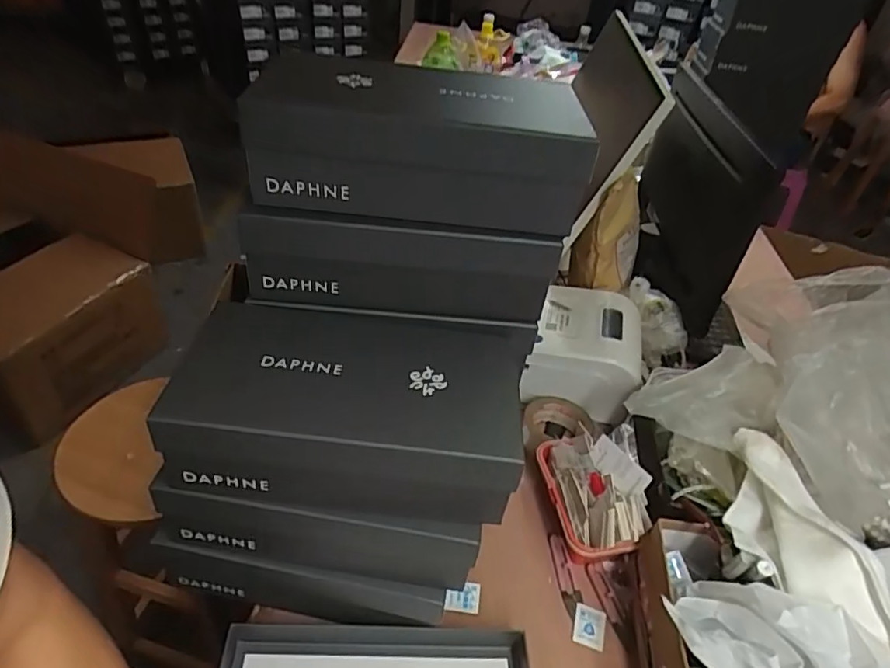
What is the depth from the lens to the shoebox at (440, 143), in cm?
53.4
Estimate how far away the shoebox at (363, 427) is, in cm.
54.4
